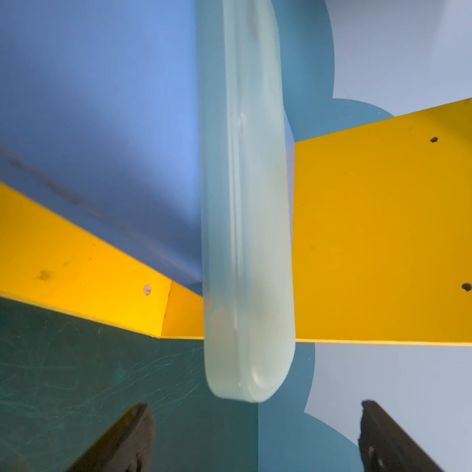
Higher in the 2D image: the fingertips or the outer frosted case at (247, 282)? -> the outer frosted case at (247, 282)
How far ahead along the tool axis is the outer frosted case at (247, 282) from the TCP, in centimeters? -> ~2.8 centimeters
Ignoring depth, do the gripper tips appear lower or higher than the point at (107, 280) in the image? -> lower
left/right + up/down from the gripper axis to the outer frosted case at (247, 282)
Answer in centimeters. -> left 0.4 centimeters, up 3.1 centimeters
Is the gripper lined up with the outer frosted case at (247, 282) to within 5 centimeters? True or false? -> true
